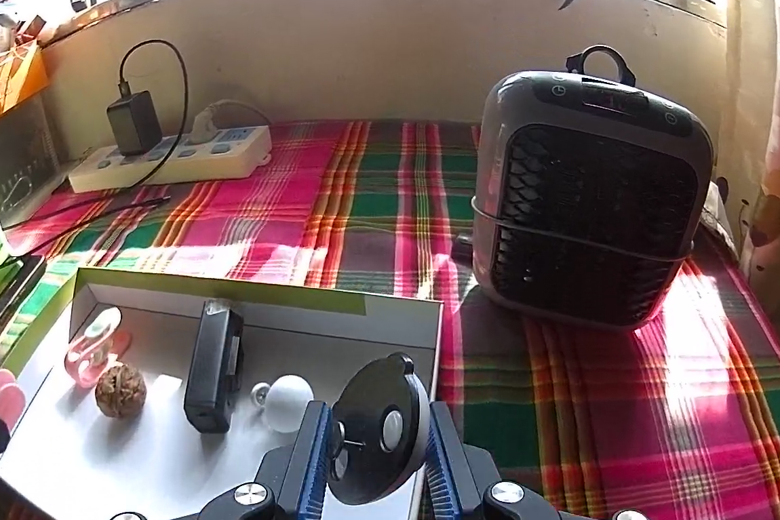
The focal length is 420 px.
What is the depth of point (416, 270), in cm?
26.2
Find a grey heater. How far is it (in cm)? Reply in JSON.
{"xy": [590, 201], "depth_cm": 16.4}
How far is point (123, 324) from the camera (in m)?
0.239
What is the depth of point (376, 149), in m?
0.398
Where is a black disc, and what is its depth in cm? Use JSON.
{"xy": [376, 431], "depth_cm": 10.5}
